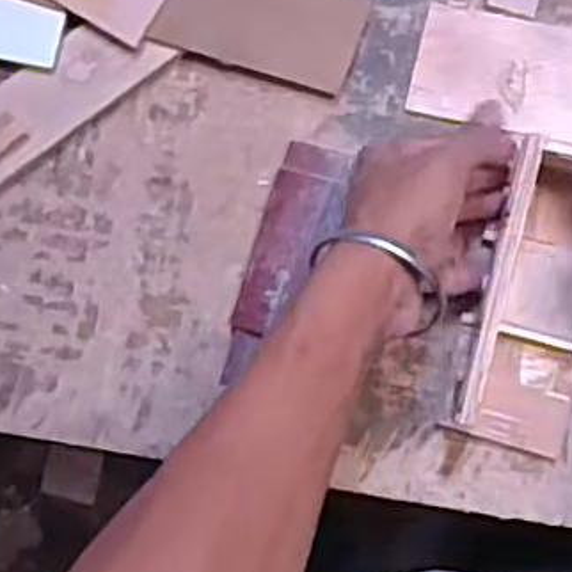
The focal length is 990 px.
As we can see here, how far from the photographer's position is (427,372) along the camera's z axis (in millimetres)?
593

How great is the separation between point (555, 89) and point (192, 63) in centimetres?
22.5

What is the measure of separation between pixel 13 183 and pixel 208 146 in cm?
12.9

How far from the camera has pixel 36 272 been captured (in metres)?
0.636

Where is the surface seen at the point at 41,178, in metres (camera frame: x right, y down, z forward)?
(-0.157, -0.070, 0.636)

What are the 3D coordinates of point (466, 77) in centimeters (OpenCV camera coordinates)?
(10.9, -12.6, 58.8)

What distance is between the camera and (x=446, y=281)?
1.838 feet

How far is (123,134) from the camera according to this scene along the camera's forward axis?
2.053 feet

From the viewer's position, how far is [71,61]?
617mm

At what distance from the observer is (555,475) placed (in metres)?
0.583

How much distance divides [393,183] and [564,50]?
0.610 ft

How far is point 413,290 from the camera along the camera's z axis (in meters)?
0.460

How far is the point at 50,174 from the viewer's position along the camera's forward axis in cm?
63.4

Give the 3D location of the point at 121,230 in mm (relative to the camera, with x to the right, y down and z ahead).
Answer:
(-104, -36, 627)

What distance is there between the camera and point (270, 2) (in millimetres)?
608

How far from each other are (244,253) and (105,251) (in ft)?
0.292
